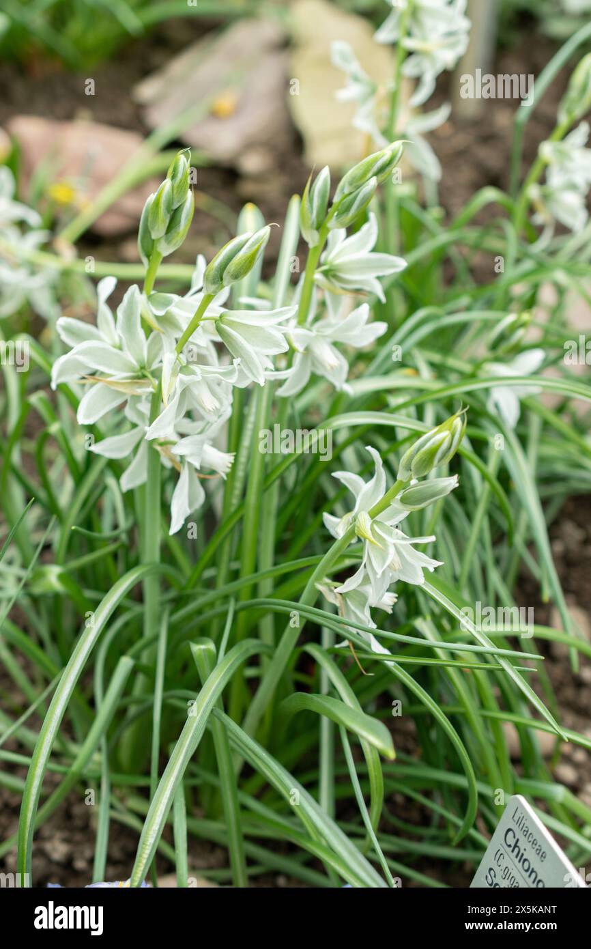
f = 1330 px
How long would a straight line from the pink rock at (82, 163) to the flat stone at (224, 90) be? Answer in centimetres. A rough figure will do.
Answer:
Straight line: 13 cm.
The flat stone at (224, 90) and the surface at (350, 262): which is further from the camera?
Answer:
The flat stone at (224, 90), by depth.
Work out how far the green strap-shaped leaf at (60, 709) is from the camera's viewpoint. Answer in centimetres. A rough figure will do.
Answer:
Maybe 40 cm.
